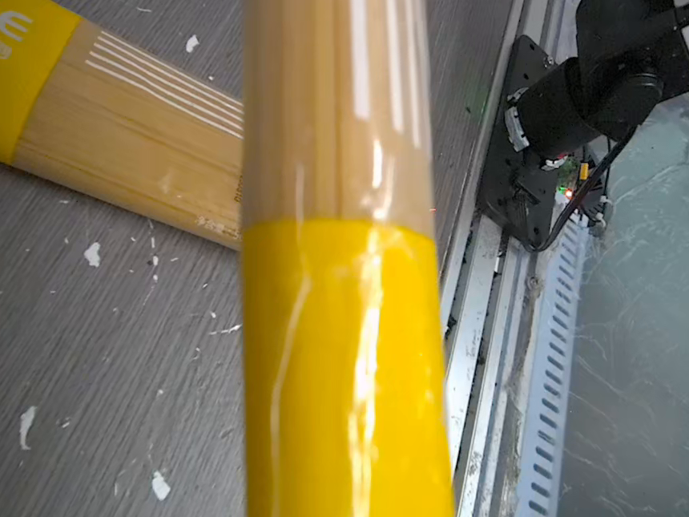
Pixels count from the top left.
Check whether the surface at [654, 202] lies at a greater depth than the surface at [662, 383]. Yes or no?
Answer: Yes
How far into the scene is the surface at [532, 217], counting from the camera? In cm, please. Roughly is fine.
Answer: About 42cm
the surface at [635, 120] further than 19cm from cam
Yes or no?
Answer: Yes
